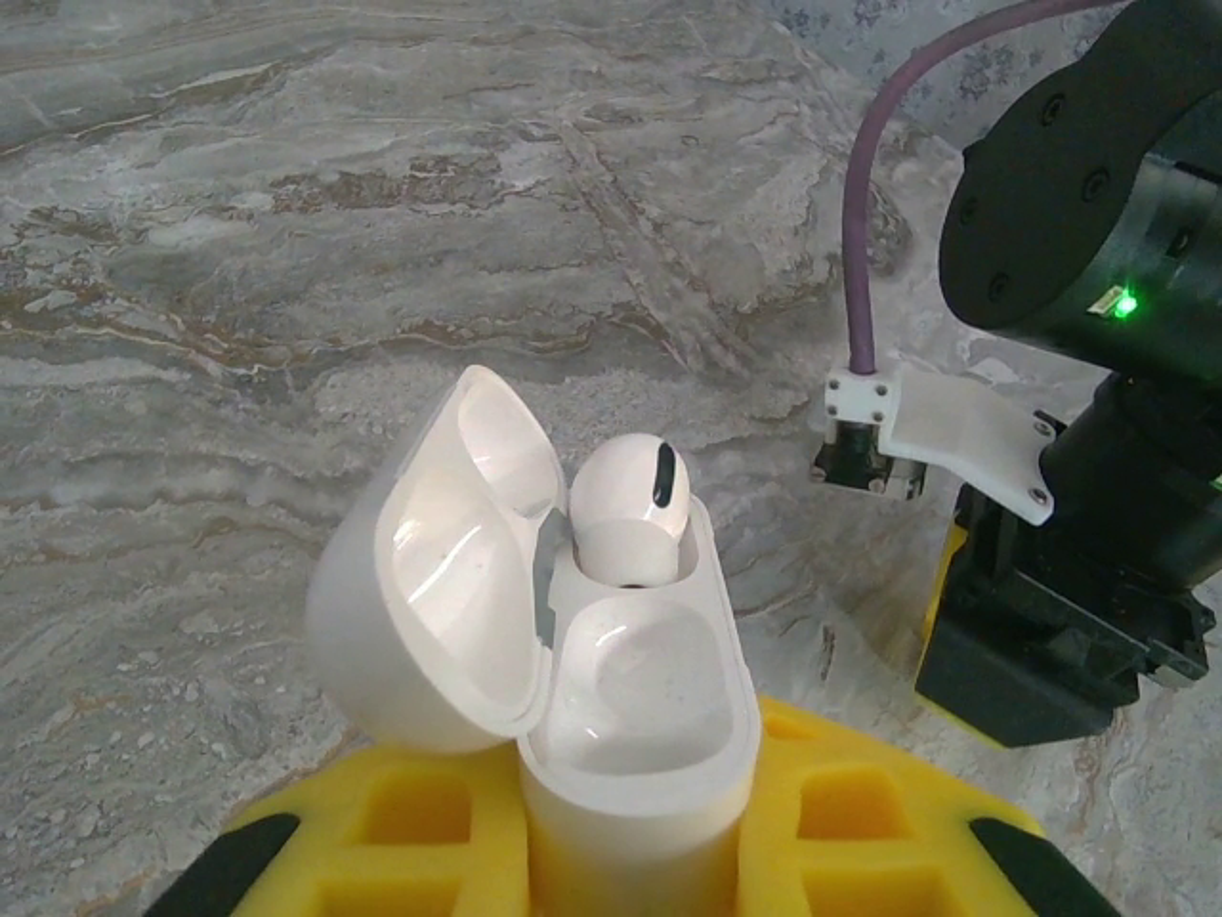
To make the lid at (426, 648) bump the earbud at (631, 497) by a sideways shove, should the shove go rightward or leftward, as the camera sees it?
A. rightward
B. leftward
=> A
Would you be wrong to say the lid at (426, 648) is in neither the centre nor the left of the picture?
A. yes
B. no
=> A
